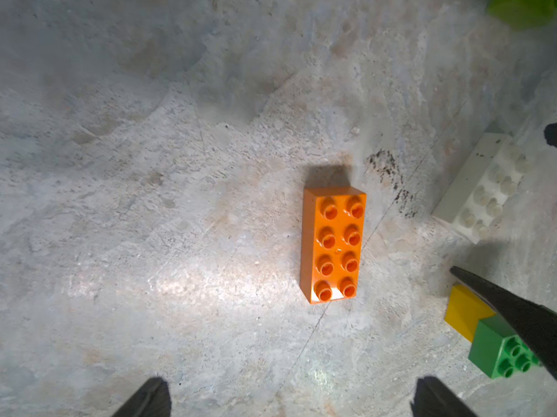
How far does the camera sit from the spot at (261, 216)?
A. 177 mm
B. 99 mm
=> A
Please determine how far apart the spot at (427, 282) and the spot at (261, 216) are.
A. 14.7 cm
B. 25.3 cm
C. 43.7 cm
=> A
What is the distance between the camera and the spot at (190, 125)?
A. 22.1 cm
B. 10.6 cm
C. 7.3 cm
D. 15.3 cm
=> D
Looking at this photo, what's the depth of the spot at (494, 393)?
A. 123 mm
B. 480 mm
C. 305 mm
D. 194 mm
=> C
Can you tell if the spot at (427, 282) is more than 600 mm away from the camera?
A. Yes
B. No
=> B
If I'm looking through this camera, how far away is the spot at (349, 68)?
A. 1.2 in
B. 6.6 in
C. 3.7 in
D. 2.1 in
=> B
